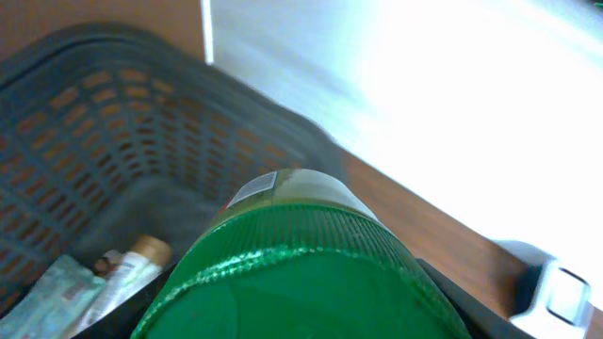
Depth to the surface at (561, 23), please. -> Looks like 0.344 metres.
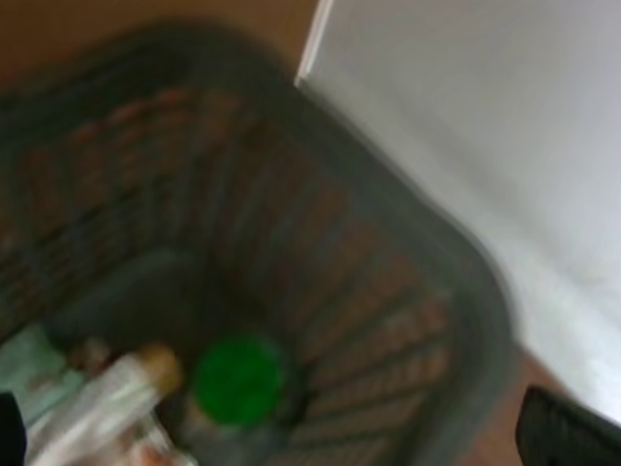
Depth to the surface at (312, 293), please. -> Looks like 0.416 metres.
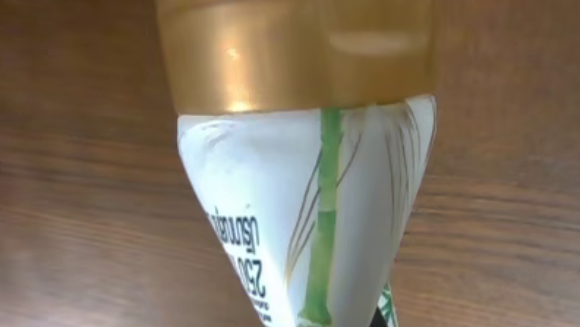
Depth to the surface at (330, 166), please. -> Looks like 0.066 metres.
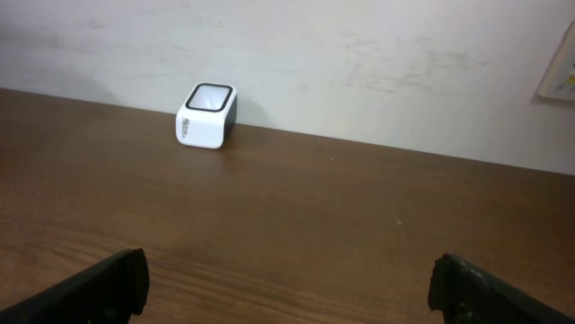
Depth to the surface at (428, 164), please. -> Looks like 0.557 metres.
